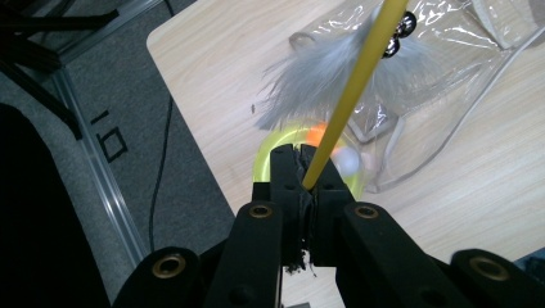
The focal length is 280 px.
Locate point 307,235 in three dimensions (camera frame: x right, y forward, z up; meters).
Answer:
(0.011, 0.090, -0.026)

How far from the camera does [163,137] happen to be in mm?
1167

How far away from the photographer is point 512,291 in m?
0.051

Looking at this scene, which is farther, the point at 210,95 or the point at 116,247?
the point at 116,247

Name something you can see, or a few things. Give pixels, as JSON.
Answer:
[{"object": "feather", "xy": [309, 84]}, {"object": "yellow wand", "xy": [347, 104]}]

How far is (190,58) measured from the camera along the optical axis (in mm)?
480

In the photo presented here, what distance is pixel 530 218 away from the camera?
1.270 feet

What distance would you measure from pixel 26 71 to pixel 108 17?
1.525ft

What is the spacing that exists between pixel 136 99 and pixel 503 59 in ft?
4.002

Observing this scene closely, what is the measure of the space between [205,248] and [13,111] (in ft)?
3.287

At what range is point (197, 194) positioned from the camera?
1129 mm

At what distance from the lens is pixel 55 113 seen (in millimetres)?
1151

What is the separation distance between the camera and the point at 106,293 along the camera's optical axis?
1167 millimetres

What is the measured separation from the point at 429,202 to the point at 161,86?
1105 mm

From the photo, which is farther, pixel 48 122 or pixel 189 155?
pixel 48 122

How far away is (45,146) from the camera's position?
1.239 metres

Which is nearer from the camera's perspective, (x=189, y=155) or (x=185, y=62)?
(x=185, y=62)

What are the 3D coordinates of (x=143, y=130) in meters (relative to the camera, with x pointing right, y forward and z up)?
(-0.550, 1.184, 0.102)
